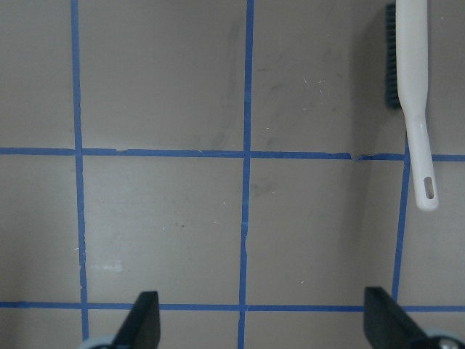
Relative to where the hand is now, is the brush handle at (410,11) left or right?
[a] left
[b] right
b
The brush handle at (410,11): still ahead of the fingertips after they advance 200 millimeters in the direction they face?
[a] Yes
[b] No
a
